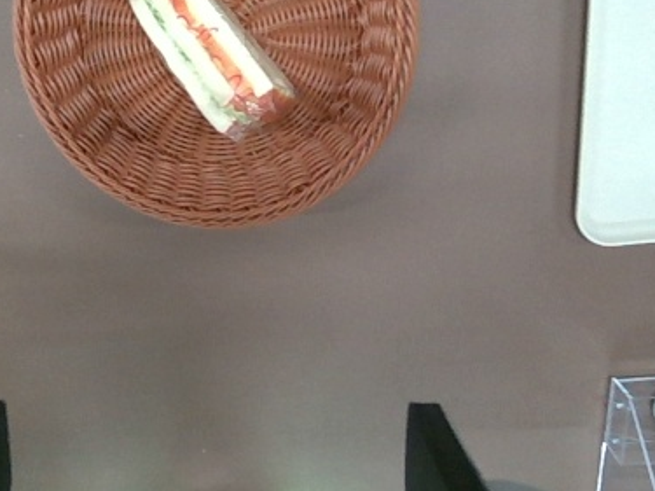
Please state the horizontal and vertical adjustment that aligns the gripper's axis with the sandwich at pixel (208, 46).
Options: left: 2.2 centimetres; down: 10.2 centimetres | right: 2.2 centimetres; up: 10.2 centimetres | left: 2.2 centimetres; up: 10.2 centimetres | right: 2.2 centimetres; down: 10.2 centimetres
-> left: 2.2 centimetres; up: 10.2 centimetres
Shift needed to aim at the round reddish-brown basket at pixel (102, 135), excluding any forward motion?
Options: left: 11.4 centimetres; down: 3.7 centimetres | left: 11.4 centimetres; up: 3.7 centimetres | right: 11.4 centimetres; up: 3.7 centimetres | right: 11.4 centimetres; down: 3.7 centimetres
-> left: 11.4 centimetres; up: 3.7 centimetres
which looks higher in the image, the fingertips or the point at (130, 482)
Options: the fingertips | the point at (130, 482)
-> the fingertips
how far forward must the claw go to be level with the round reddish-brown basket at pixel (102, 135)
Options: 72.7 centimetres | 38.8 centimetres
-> 38.8 centimetres
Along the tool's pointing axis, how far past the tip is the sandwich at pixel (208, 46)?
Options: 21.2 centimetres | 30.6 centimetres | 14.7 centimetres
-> 30.6 centimetres
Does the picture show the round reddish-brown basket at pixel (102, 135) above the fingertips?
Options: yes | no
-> yes
